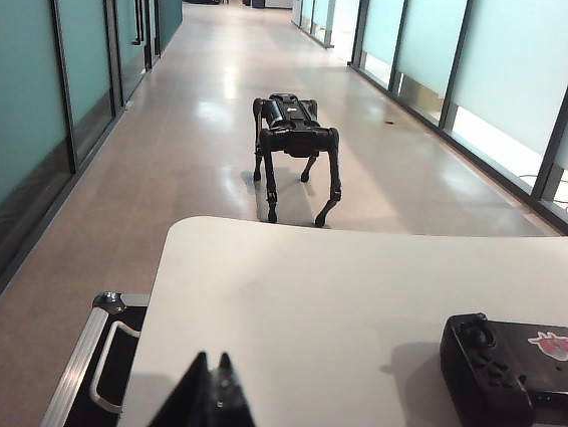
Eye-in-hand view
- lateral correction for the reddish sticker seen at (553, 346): right
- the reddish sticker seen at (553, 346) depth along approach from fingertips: 218 mm
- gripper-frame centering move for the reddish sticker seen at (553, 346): 266 mm right, 234 mm down
